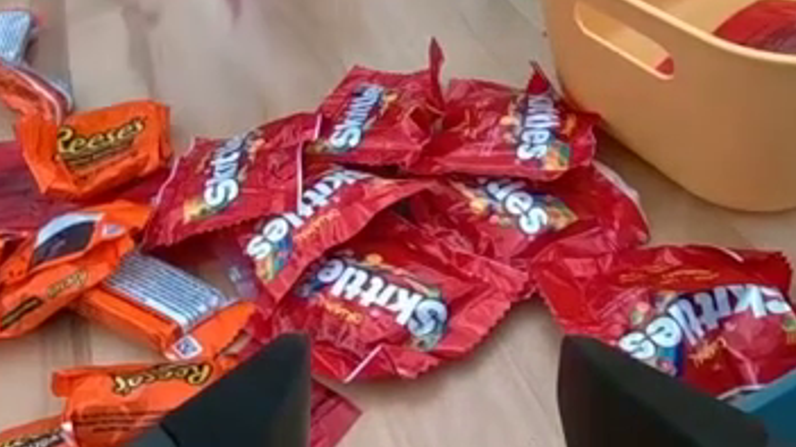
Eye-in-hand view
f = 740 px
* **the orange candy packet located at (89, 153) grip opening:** 6.1 centimetres.
